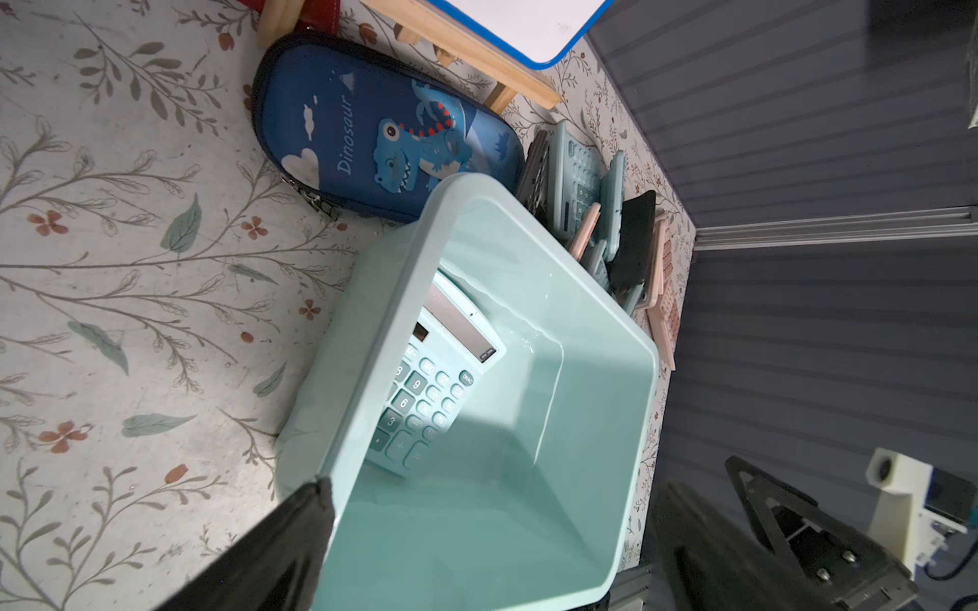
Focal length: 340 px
[request] To drag a selection box from the center of the dinosaur pouch to the center of the calculator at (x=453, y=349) in top-origin pixel coordinates, would the y displacement be negative or positive? Return JSON.
[reply] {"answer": "positive"}
[request] To line up the gripper with the dinosaur pouch, which way, left or right, should the dinosaur pouch be moved in the camera's view? Return JSON.
[reply] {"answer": "right"}
[request] If this image loads line by line from the top down, which of the dinosaur pouch or the calculator appears on screen first? Return JSON.
[reply] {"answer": "the dinosaur pouch"}
